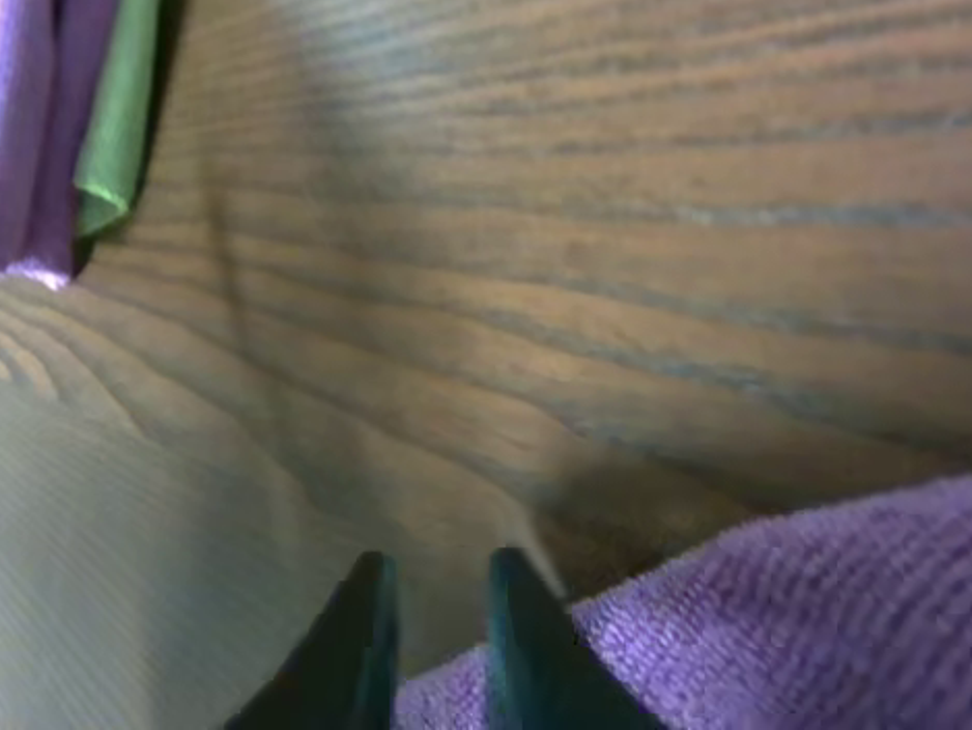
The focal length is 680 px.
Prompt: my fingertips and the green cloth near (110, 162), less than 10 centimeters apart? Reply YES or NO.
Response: NO

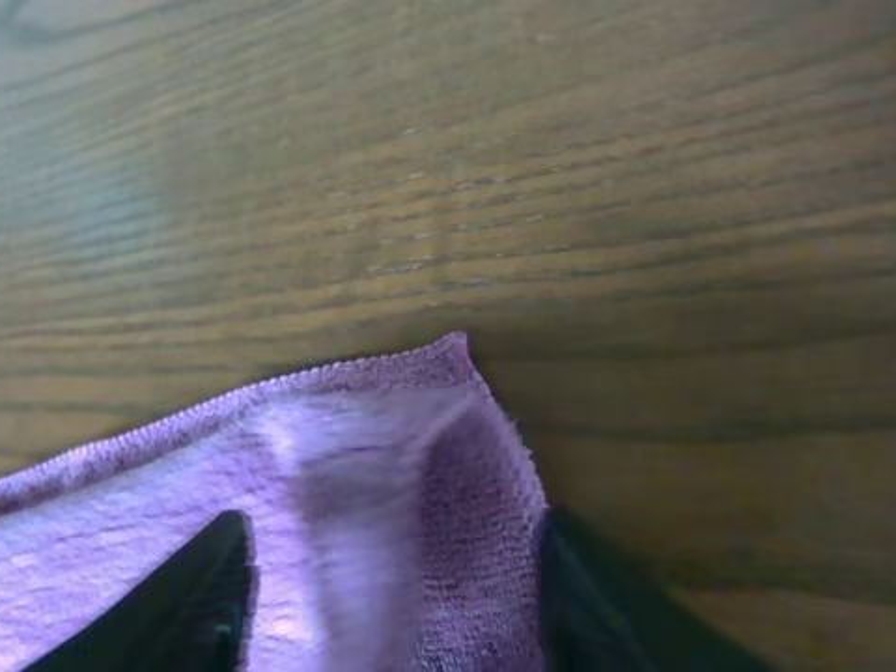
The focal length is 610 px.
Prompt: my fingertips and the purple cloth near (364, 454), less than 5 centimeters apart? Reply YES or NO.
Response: YES

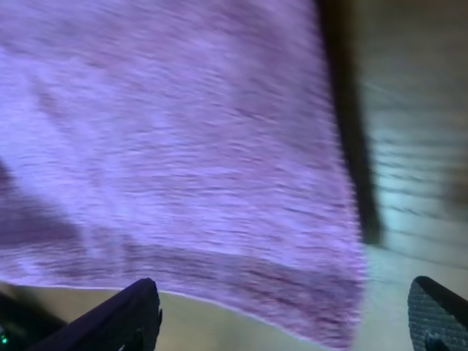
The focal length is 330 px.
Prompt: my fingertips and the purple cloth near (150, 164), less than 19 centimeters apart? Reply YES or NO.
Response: YES

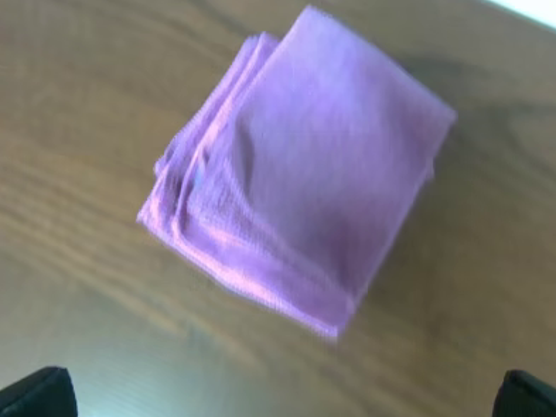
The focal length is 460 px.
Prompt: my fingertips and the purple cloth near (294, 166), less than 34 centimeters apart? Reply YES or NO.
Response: YES

